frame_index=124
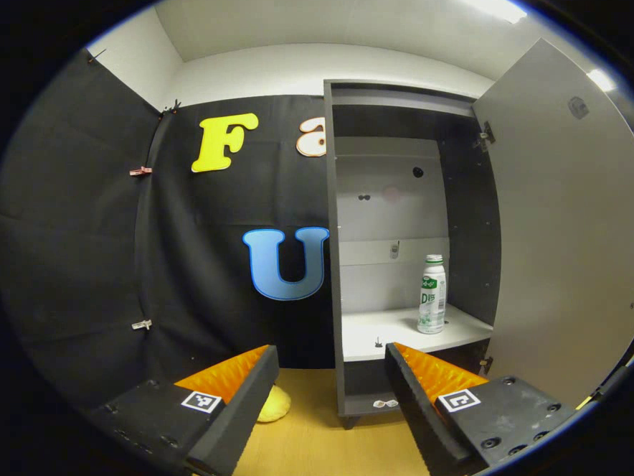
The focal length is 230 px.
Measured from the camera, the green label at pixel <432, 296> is 0.443 meters away.
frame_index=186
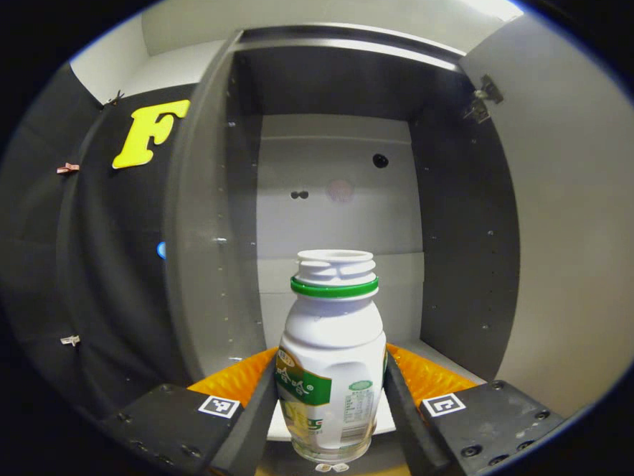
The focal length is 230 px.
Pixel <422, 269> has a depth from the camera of 0.472 meters.
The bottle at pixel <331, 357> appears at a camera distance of 0.083 meters.
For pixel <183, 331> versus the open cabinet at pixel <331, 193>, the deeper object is the open cabinet at pixel <331, 193>.
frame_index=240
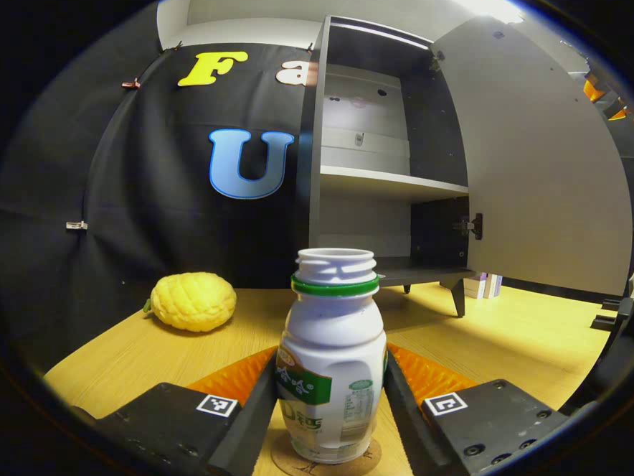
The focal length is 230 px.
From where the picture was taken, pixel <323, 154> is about 0.652 meters away.
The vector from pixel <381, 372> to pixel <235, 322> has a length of 0.445 meters.
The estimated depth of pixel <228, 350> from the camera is 0.328 meters.
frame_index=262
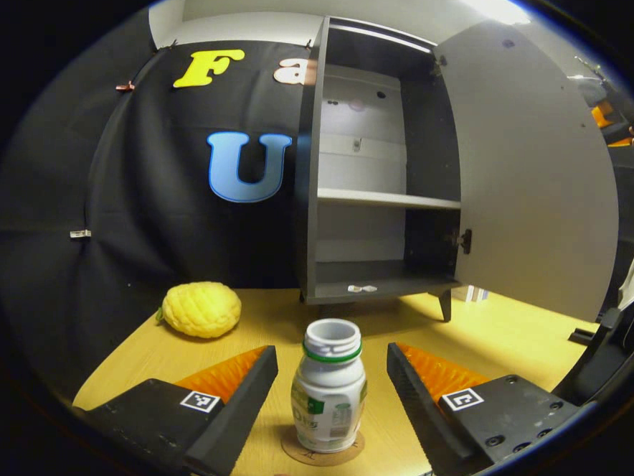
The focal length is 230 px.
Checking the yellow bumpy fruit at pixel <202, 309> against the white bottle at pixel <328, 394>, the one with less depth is the white bottle.
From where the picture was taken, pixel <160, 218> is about 0.703 meters away.
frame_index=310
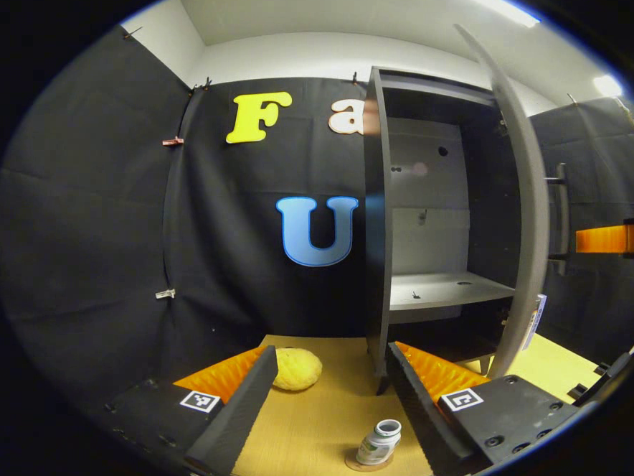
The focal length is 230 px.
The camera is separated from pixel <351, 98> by 0.905 meters.
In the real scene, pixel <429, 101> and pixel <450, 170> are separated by 0.305 meters, point to point.
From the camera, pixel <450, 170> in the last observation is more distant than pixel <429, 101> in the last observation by 0.197 meters.
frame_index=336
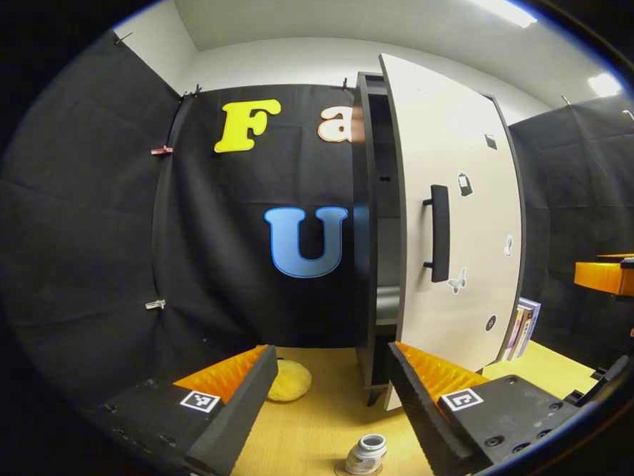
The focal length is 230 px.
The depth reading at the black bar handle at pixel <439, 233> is 0.281 meters.
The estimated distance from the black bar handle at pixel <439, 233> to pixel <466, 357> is 0.331 meters.
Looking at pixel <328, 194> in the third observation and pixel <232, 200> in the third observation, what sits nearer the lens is pixel <328, 194> in the third observation.
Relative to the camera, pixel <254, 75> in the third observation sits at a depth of 0.762 meters.
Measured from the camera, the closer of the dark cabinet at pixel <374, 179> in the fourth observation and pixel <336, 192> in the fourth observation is pixel <336, 192> in the fourth observation.
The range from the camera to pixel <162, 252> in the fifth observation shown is 0.804 meters.
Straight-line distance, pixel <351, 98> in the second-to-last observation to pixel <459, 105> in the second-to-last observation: 0.600 meters.
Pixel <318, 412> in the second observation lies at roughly 0.081 meters from the camera.
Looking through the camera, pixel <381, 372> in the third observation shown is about 0.093 meters away.
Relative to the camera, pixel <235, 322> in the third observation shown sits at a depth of 0.458 meters.
